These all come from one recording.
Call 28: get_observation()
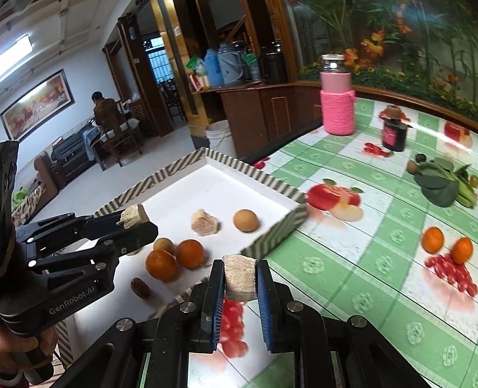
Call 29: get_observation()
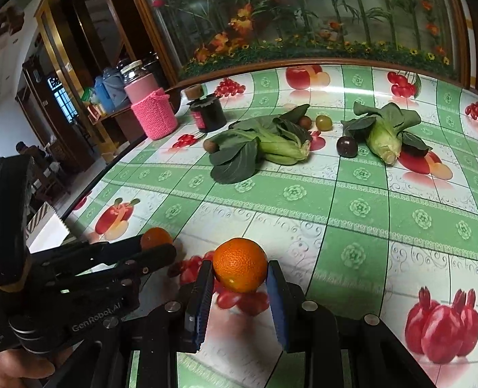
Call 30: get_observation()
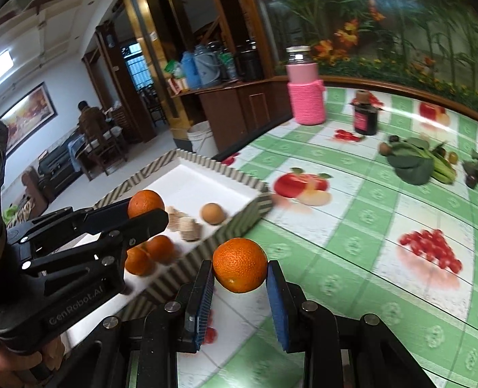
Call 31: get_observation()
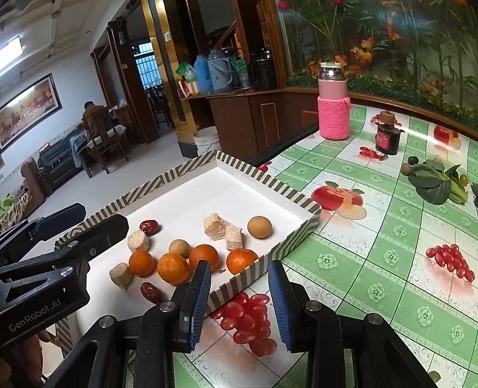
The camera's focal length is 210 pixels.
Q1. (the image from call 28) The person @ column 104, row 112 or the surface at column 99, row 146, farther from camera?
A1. The surface at column 99, row 146

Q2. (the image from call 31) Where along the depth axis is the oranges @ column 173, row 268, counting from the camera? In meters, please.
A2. 0.19 metres

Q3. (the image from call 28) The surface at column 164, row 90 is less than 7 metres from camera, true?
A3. Yes

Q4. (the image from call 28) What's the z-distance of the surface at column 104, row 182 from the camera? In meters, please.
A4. 2.57 metres

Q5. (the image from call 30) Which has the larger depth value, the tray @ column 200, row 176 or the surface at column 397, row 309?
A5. The tray @ column 200, row 176

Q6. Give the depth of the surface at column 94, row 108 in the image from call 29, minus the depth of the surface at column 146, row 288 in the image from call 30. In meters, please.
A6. 1.33 metres

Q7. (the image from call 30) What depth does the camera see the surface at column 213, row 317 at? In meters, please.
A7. 0.17 metres

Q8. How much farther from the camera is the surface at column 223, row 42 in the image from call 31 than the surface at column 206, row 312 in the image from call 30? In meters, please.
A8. 1.52 metres

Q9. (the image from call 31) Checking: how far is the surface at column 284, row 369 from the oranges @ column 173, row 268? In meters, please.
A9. 0.14 metres

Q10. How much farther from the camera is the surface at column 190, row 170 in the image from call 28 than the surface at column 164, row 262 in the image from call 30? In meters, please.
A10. 0.15 metres

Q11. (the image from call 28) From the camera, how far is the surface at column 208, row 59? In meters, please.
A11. 1.45 metres

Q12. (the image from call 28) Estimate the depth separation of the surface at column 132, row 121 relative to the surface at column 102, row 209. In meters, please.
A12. 2.54 metres

